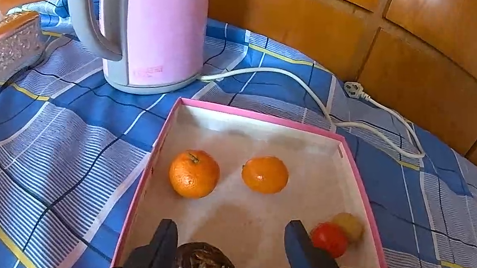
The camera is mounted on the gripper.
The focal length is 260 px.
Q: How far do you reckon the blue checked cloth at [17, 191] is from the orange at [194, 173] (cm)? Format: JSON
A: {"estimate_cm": 16.5}
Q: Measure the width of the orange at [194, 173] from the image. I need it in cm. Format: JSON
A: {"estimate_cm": 3.8}
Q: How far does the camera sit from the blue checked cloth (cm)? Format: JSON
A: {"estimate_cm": 16.5}
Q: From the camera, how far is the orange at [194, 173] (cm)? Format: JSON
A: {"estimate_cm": 18.3}
